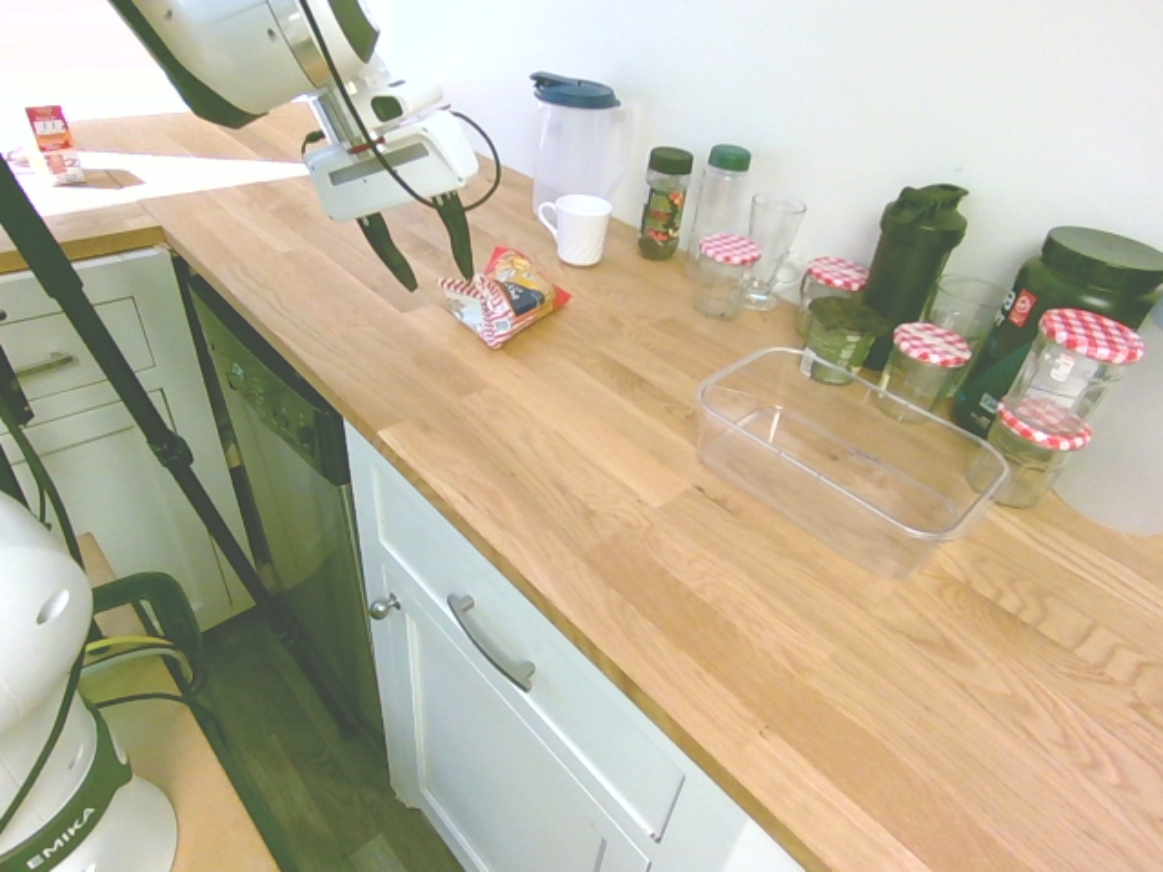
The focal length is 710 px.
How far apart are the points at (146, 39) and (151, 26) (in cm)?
1.6
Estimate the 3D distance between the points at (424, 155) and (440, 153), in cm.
2.3
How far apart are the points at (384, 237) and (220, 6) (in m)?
0.274
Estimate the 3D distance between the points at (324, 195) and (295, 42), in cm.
22.4
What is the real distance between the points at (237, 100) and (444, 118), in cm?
18.9
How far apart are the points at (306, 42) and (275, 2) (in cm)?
3.4
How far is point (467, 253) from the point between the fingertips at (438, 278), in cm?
5.5
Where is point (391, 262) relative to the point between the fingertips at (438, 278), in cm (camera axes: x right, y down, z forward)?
-5.5, -1.9, -0.2
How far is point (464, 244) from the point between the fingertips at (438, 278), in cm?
6.2
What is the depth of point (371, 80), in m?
0.696
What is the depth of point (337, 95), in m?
0.689
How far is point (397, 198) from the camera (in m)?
0.763
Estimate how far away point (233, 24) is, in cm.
57.6
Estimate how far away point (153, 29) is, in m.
0.516
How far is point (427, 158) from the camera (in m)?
0.720
